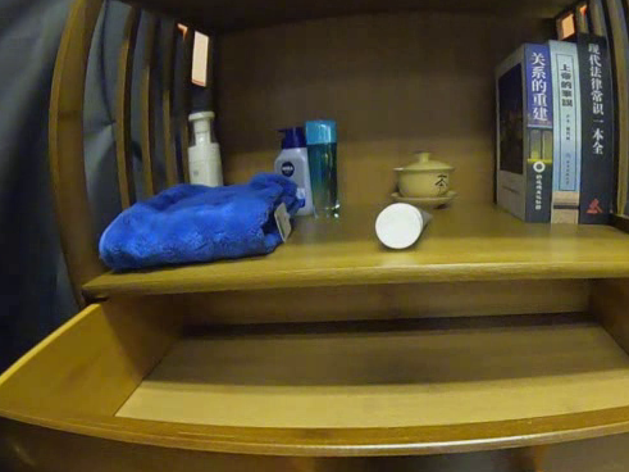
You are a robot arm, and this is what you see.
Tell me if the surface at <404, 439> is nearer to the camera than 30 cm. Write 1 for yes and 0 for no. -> 1
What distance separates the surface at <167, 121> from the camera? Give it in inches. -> 21.4 in
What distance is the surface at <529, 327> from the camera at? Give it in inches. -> 16.7 in
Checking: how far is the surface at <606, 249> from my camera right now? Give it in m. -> 0.307 m
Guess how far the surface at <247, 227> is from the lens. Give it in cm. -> 36.7 cm
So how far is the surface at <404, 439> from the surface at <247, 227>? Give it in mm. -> 277 mm
